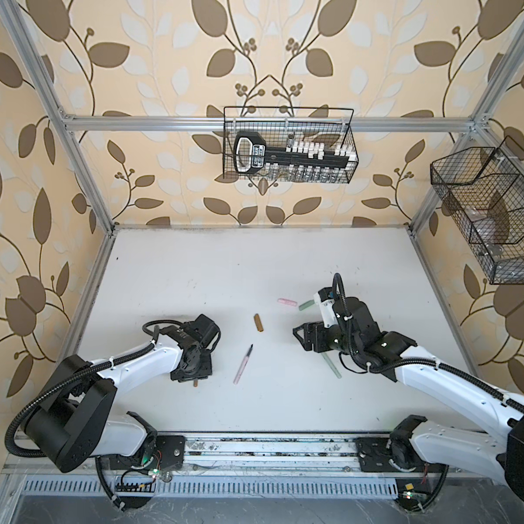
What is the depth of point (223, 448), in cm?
76.5
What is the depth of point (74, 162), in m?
1.018
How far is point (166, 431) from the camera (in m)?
0.787
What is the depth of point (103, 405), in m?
0.431
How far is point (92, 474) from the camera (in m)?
0.725
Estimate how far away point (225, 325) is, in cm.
96.6
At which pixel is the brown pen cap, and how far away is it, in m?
(259, 325), 0.957 m
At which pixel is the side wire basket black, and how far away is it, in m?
(484, 190), 0.870 m
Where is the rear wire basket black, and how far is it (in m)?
(263, 143), 0.830 m
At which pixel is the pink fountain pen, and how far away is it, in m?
(243, 367), 0.883 m
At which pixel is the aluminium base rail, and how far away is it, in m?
(216, 466), 0.738 m
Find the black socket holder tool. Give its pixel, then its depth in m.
(295, 161), 0.855 m
